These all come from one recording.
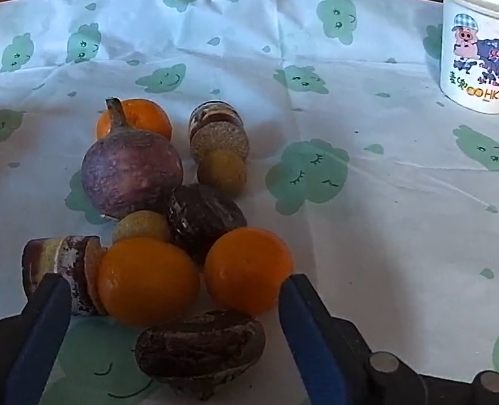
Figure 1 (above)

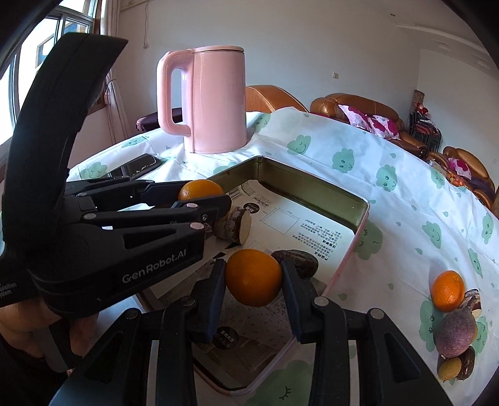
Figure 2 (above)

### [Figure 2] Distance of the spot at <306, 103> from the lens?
Approximately 226.2 cm.

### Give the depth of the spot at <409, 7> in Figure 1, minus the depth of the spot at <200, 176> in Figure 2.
12.2 cm.

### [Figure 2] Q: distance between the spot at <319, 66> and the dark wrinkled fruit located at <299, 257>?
Approximately 288.8 cm.

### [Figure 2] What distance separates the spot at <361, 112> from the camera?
Approximately 212.6 cm.

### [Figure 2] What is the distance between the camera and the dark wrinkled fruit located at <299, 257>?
Approximately 13.2 cm.

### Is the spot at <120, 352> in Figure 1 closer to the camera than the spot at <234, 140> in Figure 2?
Yes.

